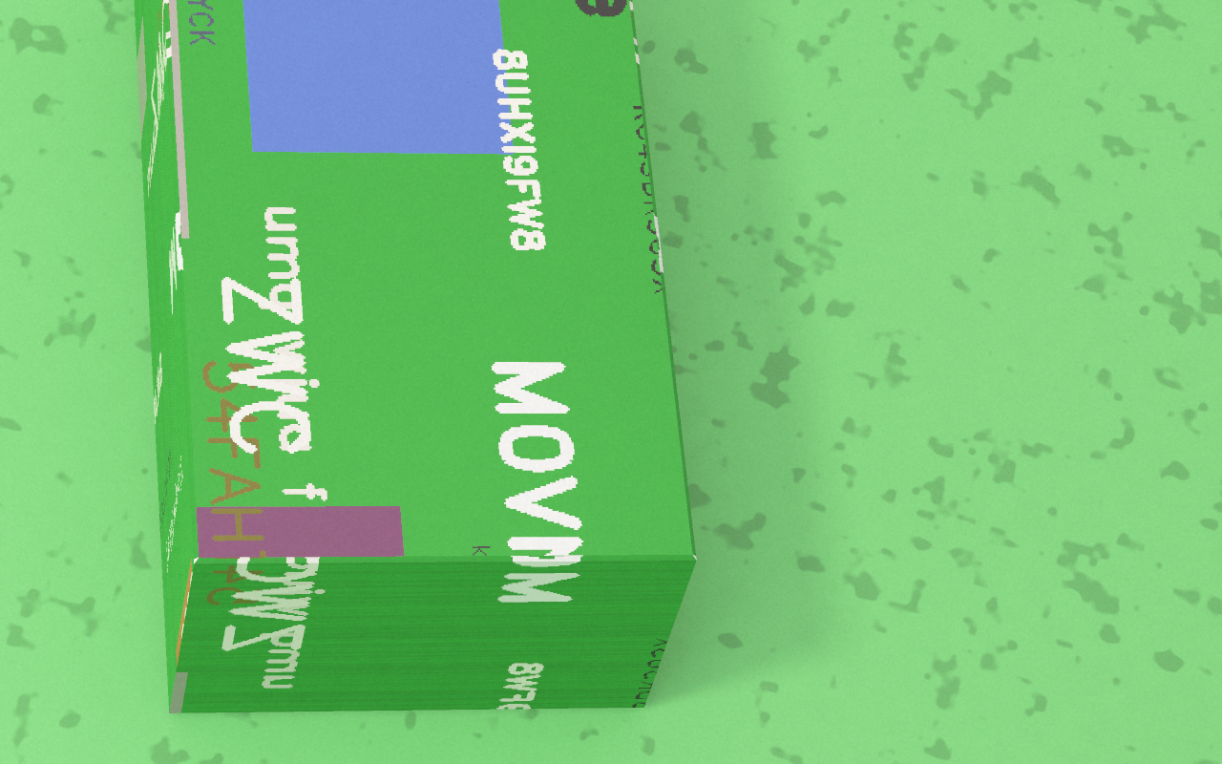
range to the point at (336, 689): 88.4 cm
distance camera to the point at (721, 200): 96.8 cm
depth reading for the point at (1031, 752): 91.2 cm
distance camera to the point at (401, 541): 84.4 cm
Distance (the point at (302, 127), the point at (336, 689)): 10.7 cm
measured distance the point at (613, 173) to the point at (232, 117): 7.3 cm
